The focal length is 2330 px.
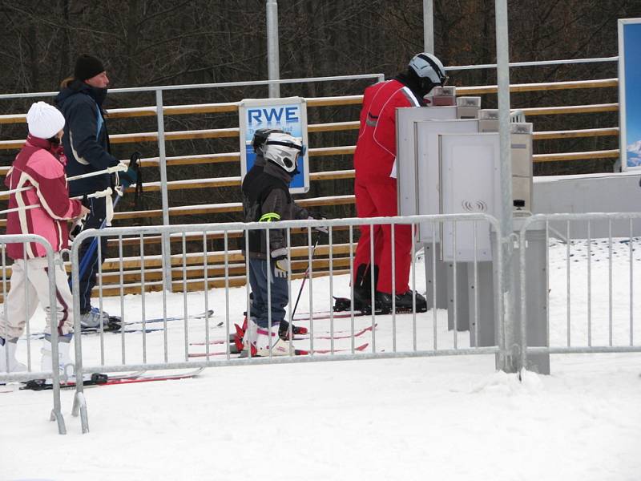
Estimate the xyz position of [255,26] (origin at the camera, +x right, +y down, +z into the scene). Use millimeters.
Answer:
(-1131, -3713, 40312)

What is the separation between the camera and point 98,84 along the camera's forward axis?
17.3m

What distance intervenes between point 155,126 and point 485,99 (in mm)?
5679

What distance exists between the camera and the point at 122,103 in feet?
129

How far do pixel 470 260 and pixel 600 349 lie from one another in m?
1.34

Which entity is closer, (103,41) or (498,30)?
(498,30)

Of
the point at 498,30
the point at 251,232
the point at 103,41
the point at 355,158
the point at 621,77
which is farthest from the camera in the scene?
the point at 103,41

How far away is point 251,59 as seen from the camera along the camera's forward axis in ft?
134

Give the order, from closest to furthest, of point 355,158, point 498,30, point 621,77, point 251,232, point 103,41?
point 498,30 < point 251,232 < point 355,158 < point 621,77 < point 103,41

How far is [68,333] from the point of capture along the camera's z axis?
514 inches

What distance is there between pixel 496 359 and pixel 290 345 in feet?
3.70

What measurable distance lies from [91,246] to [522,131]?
14.1 ft

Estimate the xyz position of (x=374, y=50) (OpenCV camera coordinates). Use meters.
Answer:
(0.98, -3.45, 42.25)

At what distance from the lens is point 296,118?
71.5 feet

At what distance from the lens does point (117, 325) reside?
57.9 ft

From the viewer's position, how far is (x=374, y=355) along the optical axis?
12.1m

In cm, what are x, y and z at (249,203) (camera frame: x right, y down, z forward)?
(-45, -24, 1476)

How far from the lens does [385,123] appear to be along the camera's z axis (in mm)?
17370

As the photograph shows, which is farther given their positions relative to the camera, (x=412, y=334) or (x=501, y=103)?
(x=412, y=334)

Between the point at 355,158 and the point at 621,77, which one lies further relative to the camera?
the point at 621,77

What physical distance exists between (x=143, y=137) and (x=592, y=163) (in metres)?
17.3

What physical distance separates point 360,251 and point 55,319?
6360mm

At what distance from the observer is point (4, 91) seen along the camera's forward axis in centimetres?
3921
